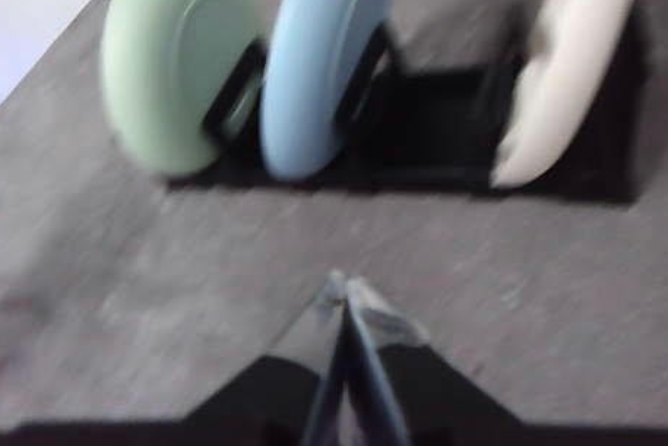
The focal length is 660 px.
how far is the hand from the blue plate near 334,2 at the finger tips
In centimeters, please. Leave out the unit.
27.0

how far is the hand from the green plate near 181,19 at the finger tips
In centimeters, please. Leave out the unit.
38.4

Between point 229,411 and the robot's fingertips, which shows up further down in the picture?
point 229,411

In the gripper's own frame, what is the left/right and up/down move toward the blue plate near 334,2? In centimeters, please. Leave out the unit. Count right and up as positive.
(-0.7, 2.5)

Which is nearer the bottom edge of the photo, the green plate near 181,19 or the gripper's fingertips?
the gripper's fingertips

